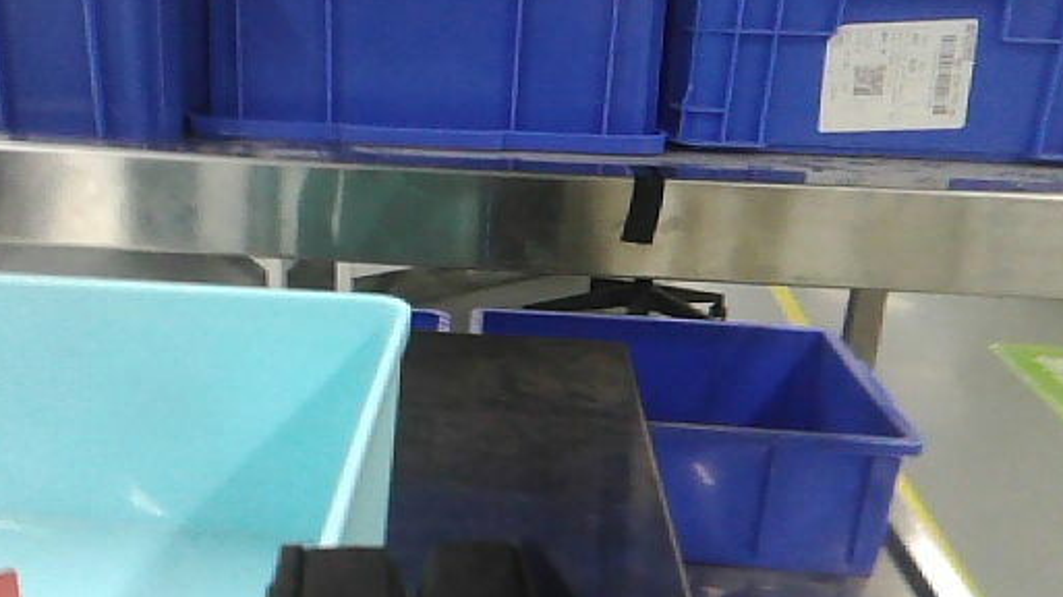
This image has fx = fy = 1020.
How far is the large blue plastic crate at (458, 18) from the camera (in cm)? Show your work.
Real span ≈ 32.8 cm
Edges: (211, 10), (661, 25)
Span in pixels = √((661 − 211)² + (25 − 10)²) = 450 px
Depth = focal length × real span ÷ span in pixels = 1020 × 32.8 ÷ 450 = 74.3 cm
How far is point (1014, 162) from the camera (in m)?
0.750
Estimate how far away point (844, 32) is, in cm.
74.1
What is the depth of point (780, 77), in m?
0.754
